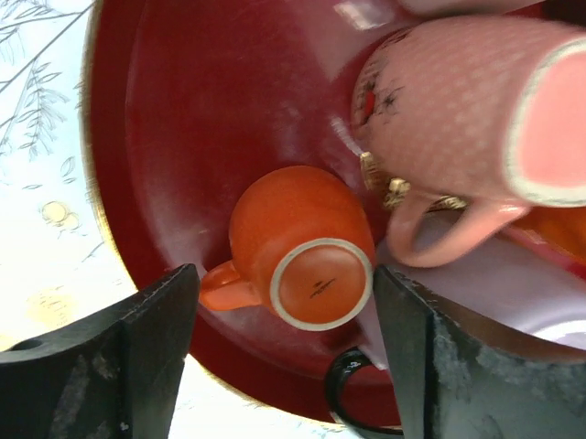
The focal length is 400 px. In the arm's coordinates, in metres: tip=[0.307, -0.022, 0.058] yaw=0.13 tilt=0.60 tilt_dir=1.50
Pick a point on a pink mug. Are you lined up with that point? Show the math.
Pink mug: pixel (491, 119)
Spot straight below the gripper: (273, 233)
Error right in the image ≈ 0.051 m
Error up in the image ≈ 0.057 m
Image right, in the arm's axes = (cos(yaw), sin(yaw)) = (cos(0.13), sin(0.13)) = (0.992, 0.130)
Image up, in the arm's axes = (-sin(yaw), cos(yaw)) = (-0.130, 0.992)
Move = error right * image right + error up * image up = 0.051 * (0.992, 0.130) + 0.057 * (-0.130, 0.992) = (0.043, 0.063) m
Target = tip + move = (0.307, -0.022) + (0.043, 0.063) = (0.350, 0.041) m
Distance to move = sqrt(0.043^2 + 0.063^2) = 0.076 m
Lined up (within 0.02 m)? 0.076 >= 0.02, so no
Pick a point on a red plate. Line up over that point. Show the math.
Red plate: pixel (170, 119)
Spot straight below the gripper: (273, 233)
Error right in the image ≈ -0.043 m
Error up in the image ≈ 0.055 m
Image right, in the arm's axes = (cos(yaw), sin(yaw)) = (cos(0.13), sin(0.13)) = (0.992, 0.130)
Image up, in the arm's axes = (-sin(yaw), cos(yaw)) = (-0.130, 0.992)
Move = error right * image right + error up * image up = -0.043 * (0.992, 0.130) + 0.055 * (-0.130, 0.992) = (-0.050, 0.049) m
Target = tip + move = (0.307, -0.022) + (-0.050, 0.049) = (0.257, 0.027) m
Distance to move = sqrt((-0.050)^2 + 0.049^2) = 0.070 m
Lined up before the move (within 0.02 m)? 0.070 >= 0.02, so no
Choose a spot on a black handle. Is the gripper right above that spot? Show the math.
Black handle: pixel (335, 384)
Spot straight below the gripper: (273, 233)
Error right in the image ≈ 0.031 m
Error up in the image ≈ -0.081 m
Image right, in the arm's axes = (cos(yaw), sin(yaw)) = (cos(0.13), sin(0.13)) = (0.992, 0.130)
Image up, in the arm's axes = (-sin(yaw), cos(yaw)) = (-0.130, 0.992)
Move = error right * image right + error up * image up = 0.031 * (0.992, 0.130) + (-0.081) * (-0.130, 0.992) = (0.041, -0.076) m
Target = tip + move = (0.307, -0.022) + (0.041, -0.076) = (0.348, -0.098) m
Distance to move = sqrt(0.041^2 + (-0.076)^2) = 0.086 m
Lined up (within 0.02 m)? 0.086 >= 0.02, so no
